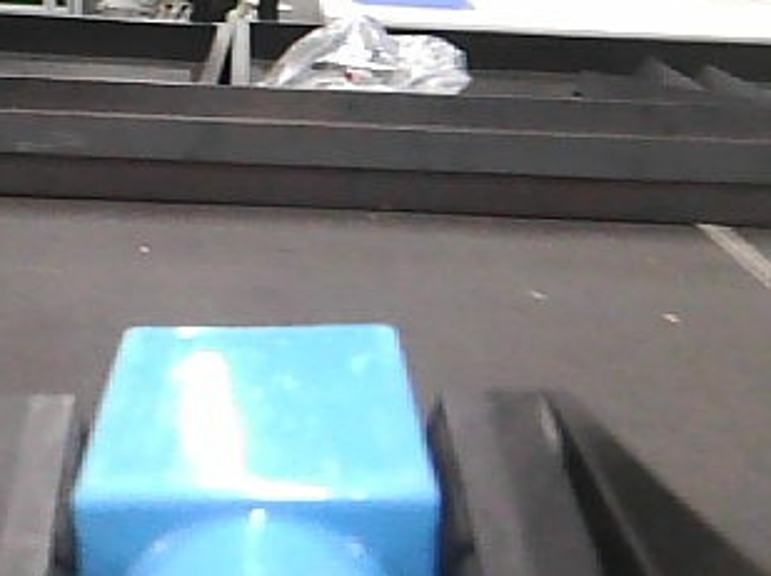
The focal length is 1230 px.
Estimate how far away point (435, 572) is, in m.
0.095
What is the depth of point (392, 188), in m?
1.061
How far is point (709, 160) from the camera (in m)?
1.050
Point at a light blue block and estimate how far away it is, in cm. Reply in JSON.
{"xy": [255, 494], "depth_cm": 9.5}
